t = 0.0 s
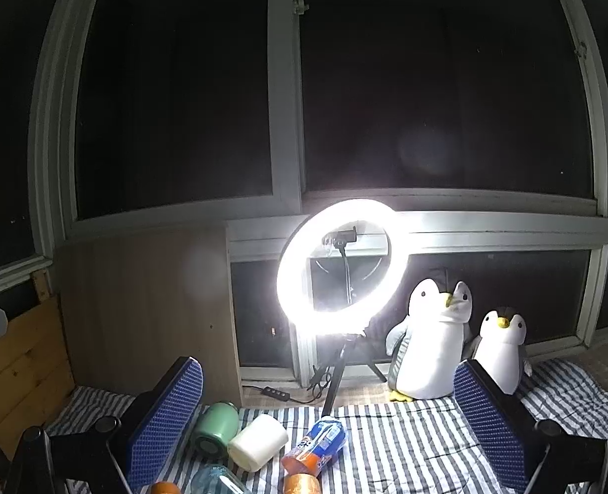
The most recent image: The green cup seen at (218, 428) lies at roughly 21 inches from the camera.
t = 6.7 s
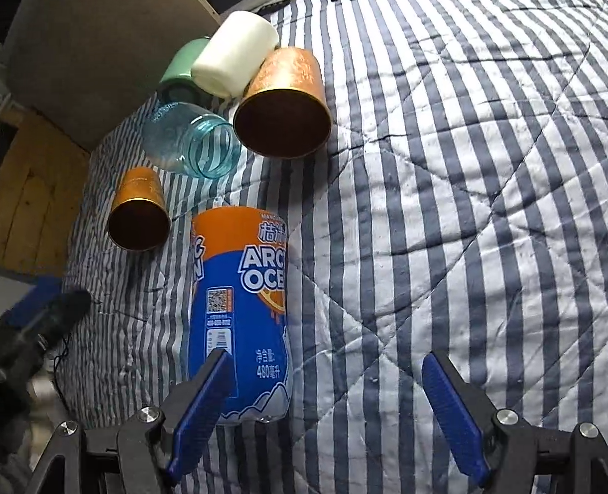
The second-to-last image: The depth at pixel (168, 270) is 28 inches.
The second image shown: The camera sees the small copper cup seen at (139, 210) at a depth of 16 inches.
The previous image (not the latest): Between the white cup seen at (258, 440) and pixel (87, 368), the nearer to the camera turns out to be the white cup seen at (258, 440).
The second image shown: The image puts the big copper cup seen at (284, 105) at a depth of 11 inches.
